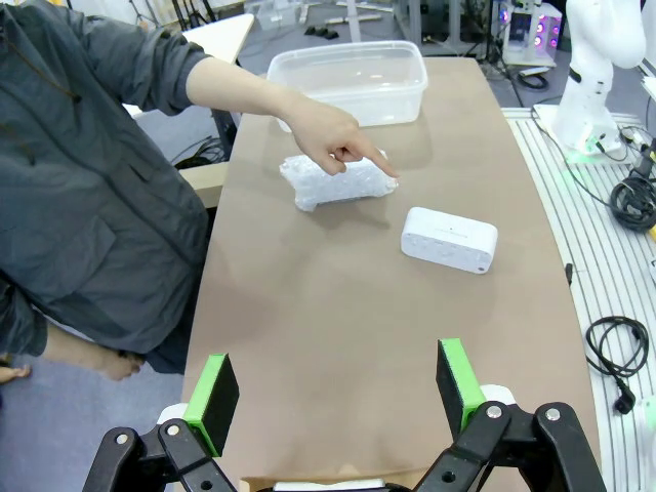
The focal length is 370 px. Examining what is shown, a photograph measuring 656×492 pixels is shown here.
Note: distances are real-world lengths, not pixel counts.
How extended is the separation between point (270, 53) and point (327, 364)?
2850mm

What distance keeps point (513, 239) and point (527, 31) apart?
2.497 metres

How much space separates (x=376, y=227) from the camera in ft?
1.998

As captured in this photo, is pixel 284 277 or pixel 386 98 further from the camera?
pixel 386 98

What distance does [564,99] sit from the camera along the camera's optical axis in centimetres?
76.5

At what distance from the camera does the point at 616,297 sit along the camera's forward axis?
1.978ft

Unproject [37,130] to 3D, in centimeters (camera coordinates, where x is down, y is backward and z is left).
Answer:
(-16.3, -36.9, 39.5)

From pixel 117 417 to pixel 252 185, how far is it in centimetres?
134.8

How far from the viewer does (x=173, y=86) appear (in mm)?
484

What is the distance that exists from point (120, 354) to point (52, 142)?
41.3 centimetres

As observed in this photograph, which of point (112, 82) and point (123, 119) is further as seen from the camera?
point (123, 119)

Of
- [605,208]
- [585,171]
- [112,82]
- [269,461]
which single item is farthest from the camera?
[585,171]

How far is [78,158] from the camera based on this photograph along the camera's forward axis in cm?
43.6

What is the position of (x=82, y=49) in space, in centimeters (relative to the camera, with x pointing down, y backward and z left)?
(-29.8, -40.3, 36.8)

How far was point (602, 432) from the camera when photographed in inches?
18.76

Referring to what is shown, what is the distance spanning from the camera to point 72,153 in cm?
42.7

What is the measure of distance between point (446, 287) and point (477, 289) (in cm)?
4.7

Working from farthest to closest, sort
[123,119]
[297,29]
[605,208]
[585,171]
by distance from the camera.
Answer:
[297,29], [585,171], [605,208], [123,119]

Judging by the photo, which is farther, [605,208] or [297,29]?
[297,29]

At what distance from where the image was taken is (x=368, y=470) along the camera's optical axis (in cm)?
41.5

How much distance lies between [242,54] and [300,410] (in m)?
3.046

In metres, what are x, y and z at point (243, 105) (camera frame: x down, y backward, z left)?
(-0.208, -0.493, 0.125)

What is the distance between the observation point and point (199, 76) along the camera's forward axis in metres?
0.483
